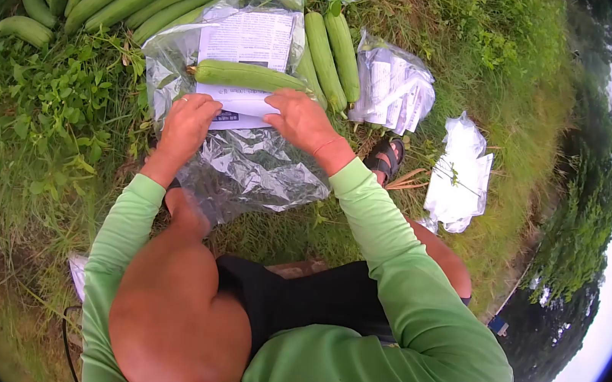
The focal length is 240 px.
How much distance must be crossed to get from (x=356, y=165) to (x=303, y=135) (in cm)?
9.7

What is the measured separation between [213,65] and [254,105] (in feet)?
0.422

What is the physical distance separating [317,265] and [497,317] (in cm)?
314.8

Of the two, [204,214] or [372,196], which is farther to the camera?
[204,214]

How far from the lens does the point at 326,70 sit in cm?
49.3

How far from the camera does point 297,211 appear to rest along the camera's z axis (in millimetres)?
641

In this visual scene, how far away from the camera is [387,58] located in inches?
19.91

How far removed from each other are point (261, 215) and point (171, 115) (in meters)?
0.353

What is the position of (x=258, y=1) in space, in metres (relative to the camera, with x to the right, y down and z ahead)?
(-0.098, -0.391, 0.360)

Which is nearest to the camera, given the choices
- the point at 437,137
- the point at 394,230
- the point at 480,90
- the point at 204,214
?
the point at 394,230

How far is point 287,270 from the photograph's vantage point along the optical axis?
1.821 feet

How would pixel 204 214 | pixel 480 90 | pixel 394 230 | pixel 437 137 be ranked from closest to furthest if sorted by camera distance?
pixel 394 230, pixel 204 214, pixel 437 137, pixel 480 90

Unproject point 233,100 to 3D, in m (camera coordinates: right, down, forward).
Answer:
(-0.155, -0.194, 0.458)

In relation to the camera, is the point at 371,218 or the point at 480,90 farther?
the point at 480,90

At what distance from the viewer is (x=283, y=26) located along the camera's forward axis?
1.354ft

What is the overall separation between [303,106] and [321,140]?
0.212 feet

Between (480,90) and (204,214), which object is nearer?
(204,214)

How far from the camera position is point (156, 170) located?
1.069 feet

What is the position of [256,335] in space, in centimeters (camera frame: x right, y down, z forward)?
(-6.4, 19.2, 26.2)

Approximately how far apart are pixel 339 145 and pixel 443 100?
53.1 centimetres

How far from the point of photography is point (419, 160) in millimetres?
741

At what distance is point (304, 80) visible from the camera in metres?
0.489

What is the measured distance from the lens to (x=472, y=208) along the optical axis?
96.8 centimetres
